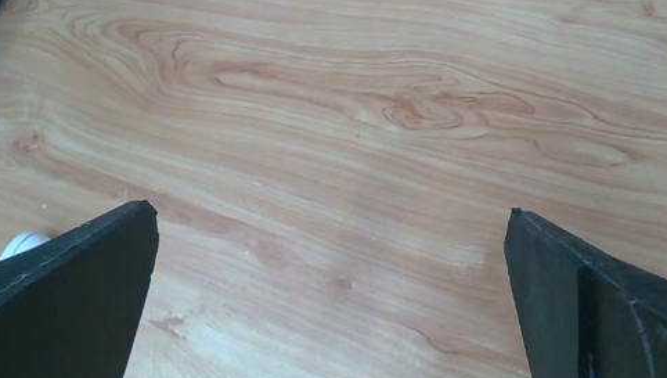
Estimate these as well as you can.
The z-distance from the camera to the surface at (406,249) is 31.0 cm.
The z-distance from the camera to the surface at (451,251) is 30.0 cm.
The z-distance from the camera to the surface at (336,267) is 32.3 cm.
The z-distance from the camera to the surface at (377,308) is 30.8 cm.
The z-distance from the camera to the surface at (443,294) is 29.7 cm.
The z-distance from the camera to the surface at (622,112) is 28.4 cm.
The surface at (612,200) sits 27.6 cm from the camera.
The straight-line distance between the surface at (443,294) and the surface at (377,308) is 3.5 cm.
